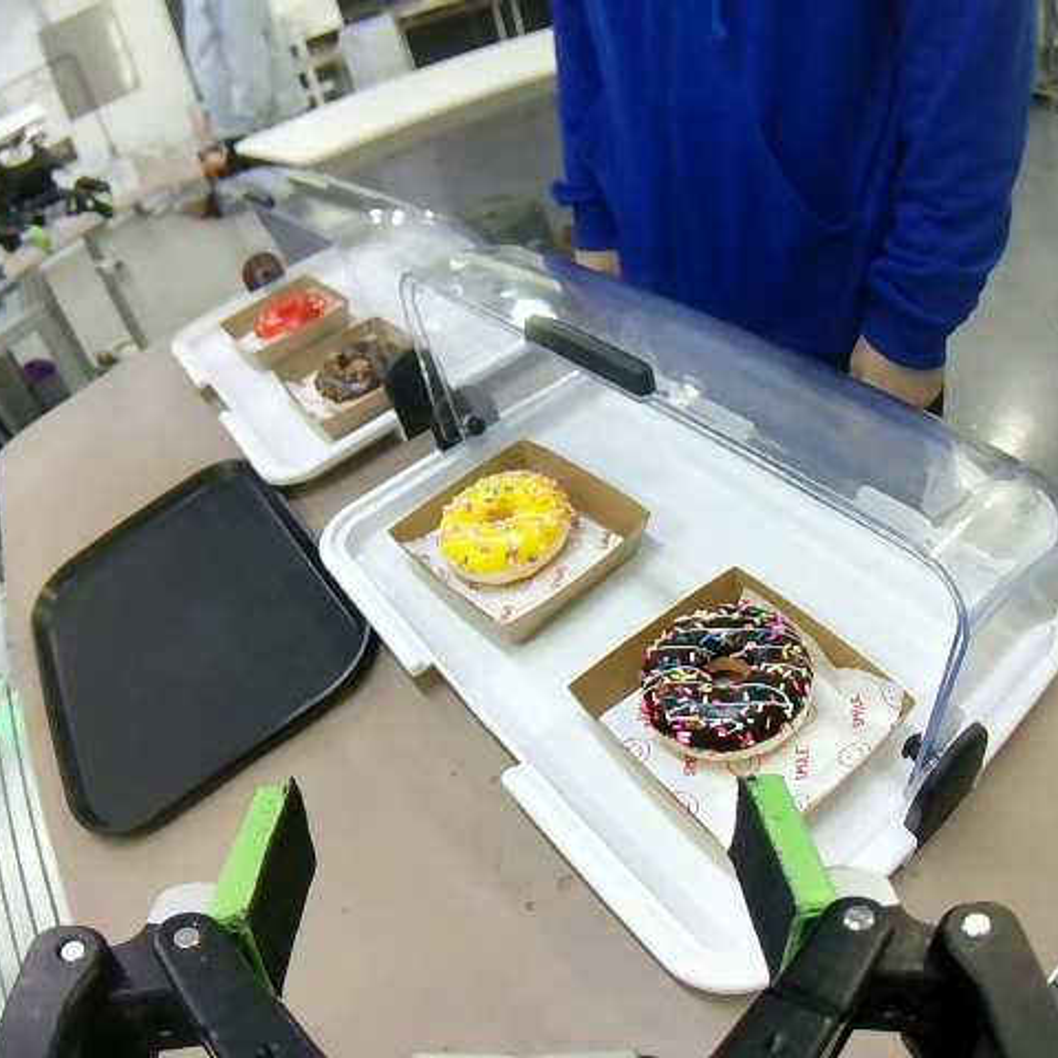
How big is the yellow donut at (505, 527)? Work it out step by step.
Real size ≈ 9.1 cm
Opposite edges: (450, 563), (560, 490)
Size in the image = sqrt((560 - 450)^2 + (563 - 490)^2) = 132 px
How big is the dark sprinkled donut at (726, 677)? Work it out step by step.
Real size ≈ 9.3 cm
Opposite edges: (642, 679), (812, 679)
Size in the image = 812 - 642 = 170 px
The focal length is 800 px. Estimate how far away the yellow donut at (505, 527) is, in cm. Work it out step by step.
Distance = focal length * real size / size in the image = 800 * 9.1 / 132 = 55.2 cm
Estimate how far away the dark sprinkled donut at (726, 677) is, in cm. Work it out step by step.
Distance = focal length * real size / size in the image = 800 * 9.3 / 170 = 43.8 cm
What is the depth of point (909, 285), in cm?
51.9
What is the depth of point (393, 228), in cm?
61.3
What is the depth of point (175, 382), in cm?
89.6
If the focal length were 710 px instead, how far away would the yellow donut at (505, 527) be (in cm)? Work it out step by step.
Distance = focal length * real size / size in the image = 710 * 9.1 / 132 = 48.9 cm
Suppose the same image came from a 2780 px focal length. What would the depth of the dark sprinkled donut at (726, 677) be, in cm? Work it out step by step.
Distance = focal length * real size / size in the image = 2780 * 9.3 / 170 = 152.1 cm
